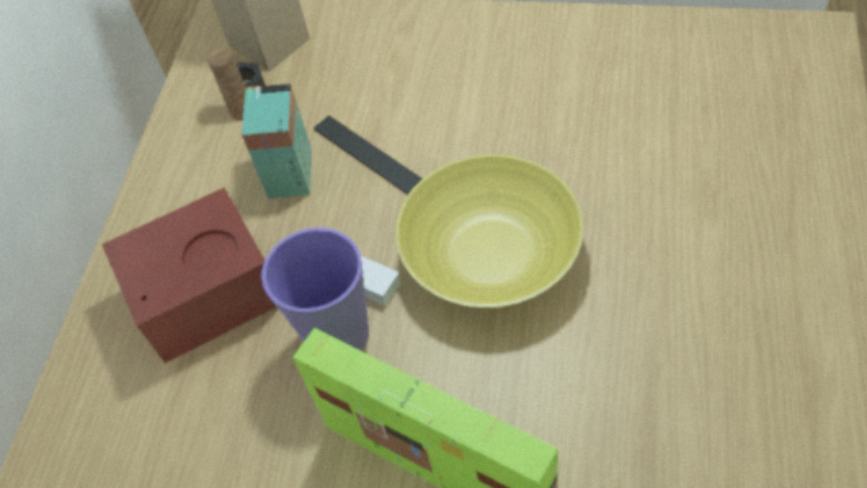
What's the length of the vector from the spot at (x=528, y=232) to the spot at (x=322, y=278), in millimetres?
roughly 204 mm

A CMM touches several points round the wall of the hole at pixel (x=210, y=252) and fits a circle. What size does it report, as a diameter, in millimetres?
roughly 50 mm

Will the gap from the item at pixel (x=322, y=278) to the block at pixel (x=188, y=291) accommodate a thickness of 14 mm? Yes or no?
yes

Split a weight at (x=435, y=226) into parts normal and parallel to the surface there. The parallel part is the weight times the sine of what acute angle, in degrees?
roughly 40°

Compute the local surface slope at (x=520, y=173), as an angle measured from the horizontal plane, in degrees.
roughly 58°

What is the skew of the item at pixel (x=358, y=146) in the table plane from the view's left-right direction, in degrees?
roughly 43°

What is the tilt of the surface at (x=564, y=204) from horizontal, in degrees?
roughly 57°

